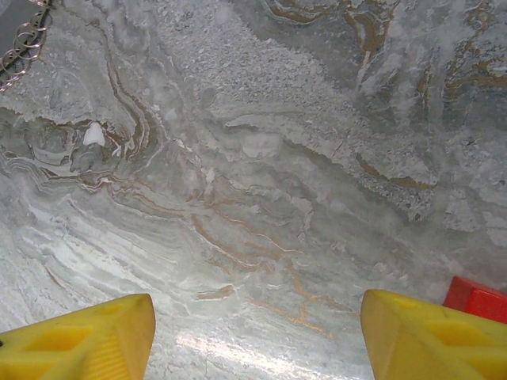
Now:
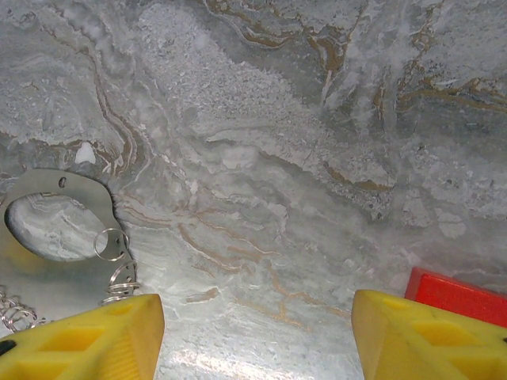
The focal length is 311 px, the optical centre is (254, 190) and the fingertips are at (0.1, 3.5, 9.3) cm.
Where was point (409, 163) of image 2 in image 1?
[456, 159]
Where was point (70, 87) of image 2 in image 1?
[80, 62]
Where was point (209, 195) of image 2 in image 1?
[227, 185]
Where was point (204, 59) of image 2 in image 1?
[226, 35]
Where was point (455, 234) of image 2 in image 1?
[505, 242]
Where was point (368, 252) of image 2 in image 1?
[403, 257]
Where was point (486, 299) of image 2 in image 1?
out of view
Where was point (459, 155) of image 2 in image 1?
out of view
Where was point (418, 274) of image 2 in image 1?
[460, 284]
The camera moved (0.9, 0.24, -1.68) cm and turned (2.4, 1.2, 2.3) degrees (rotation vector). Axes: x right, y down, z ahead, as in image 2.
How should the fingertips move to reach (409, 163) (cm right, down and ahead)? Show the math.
Same point in image 1: (456, 159)
Lens distortion: small
With the camera's turn undone = (456, 159) rotated by (-2.4, -1.2, -2.3) degrees = (445, 165)
Disparity in x = 445 - 409 = 36 px
Pixels from centre = 445 - 254 = 191 px
Depth = (focal length · move right - pixels from centre · move ahead) / disparity = (311 · 0.9 - 191 · (-1.68)) / 36 = (279.9 - (-320.88)) / 36 = 600.78 / 36 = 16.7 cm
Right of the camera = (x - centre x) · depth / focal length = (409 - 254) · 16.7 / 311 = 8.3 cm
Down from the camera = (y - centre y) · depth / focal length = (163 - 190) · 16.7 / 311 = -1.4 cm
Offset = (right, down, depth) - fingertips = (8.3, -1.4, 16.7) - (0.1, 3.5, 9.3) = (8.2, -4.9, 7.4) cm
Between the fingers? no
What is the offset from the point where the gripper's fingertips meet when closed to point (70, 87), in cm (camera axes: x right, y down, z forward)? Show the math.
Same point in image 1: (80, 62)
Lens distortion: small
With the camera's turn undone = (80, 62) rotated by (-2.4, -1.2, -2.3) degrees = (69, 83)
Disparity in y = 83 - 87 = -4 px, too small to triangulate
Estimated depth ≈ 26.0 cm
Right of the camera ≈ -15.6 cm
Down from the camera ≈ -8.7 cm
Offset = (right, down, depth) - fingertips = (-15.6, -8.7, 26.0) - (0.1, 3.5, 9.3) = (-15.7, -12.2, 16.7) cm
Between the fingers? no
